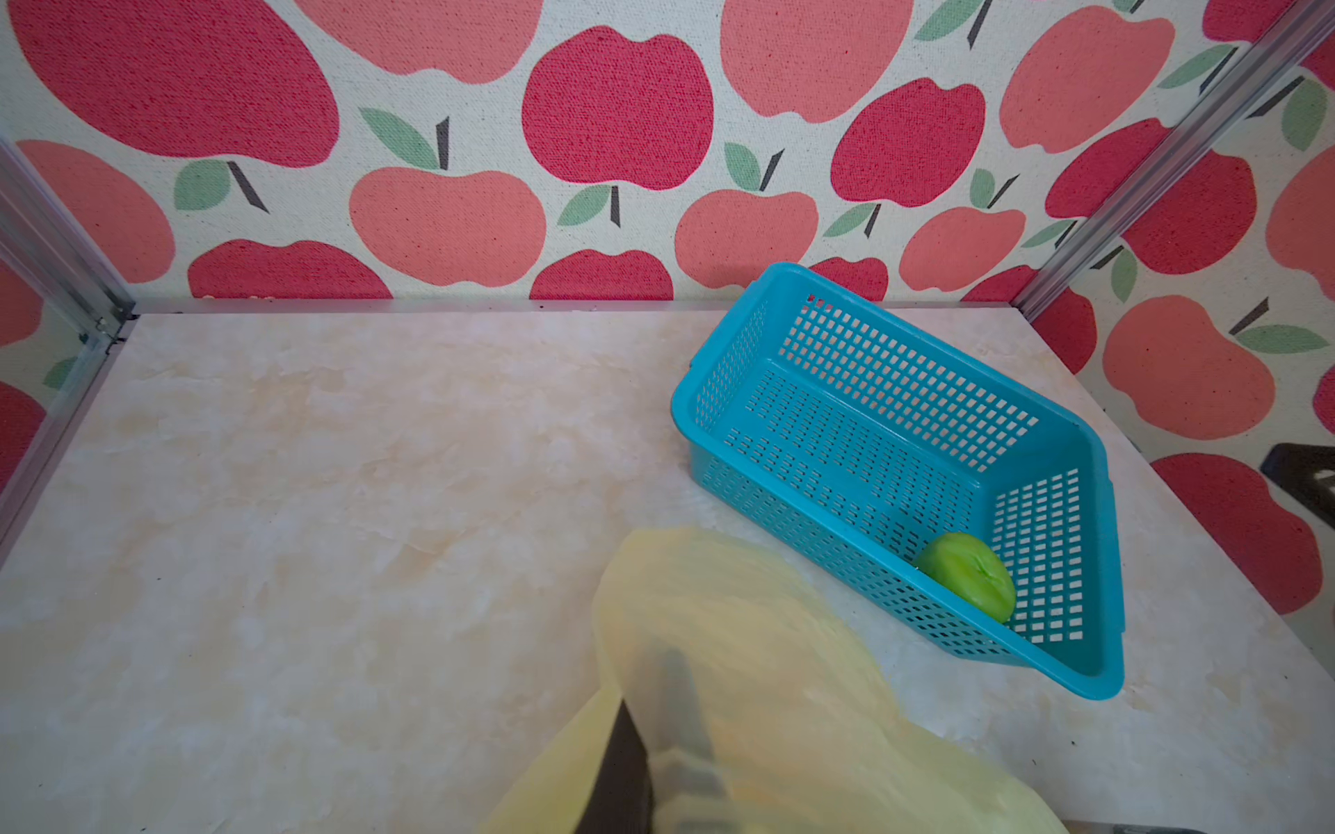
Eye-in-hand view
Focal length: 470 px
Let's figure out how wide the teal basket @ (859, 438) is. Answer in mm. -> 251
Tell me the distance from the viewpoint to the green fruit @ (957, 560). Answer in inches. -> 14.9
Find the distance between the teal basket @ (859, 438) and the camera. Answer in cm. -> 52.2
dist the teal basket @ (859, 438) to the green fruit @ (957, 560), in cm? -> 16.7
